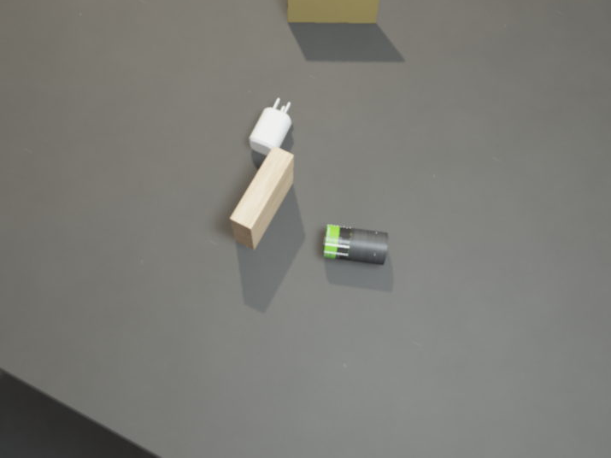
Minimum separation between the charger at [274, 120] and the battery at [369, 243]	10.0 centimeters
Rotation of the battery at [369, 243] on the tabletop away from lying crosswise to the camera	7 deg
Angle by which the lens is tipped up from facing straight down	20 deg
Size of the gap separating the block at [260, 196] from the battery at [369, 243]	5.7 centimeters
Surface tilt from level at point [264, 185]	0 deg
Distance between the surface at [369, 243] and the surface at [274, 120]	16.9 centimeters
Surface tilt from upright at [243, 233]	0 deg
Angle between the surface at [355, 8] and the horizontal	73 deg
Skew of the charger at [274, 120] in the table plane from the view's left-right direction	67 deg
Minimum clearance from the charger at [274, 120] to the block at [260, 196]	1.8 centimeters
